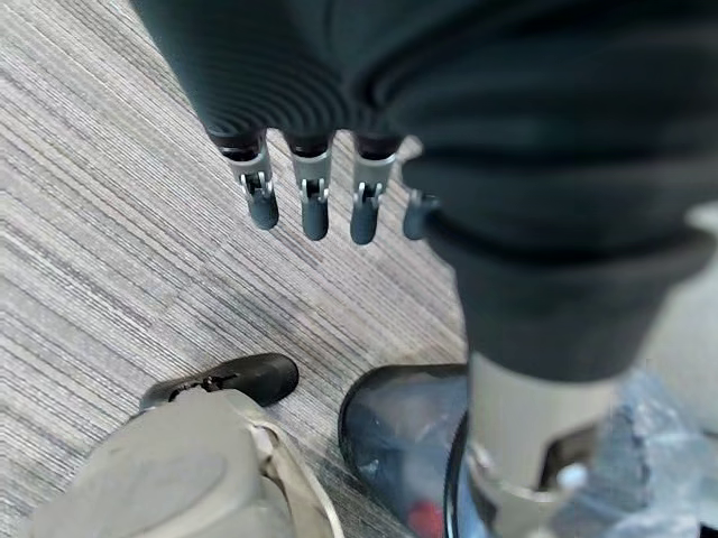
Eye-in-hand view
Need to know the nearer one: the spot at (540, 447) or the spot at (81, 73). The spot at (540, 447), it seems.
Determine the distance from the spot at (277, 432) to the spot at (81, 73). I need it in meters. Around 0.521 m, point to point.
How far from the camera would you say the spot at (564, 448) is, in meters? Depth: 0.082 m.
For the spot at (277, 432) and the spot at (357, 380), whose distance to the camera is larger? That would be the spot at (357, 380).
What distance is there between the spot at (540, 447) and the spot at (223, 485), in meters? Approximately 0.113 m.
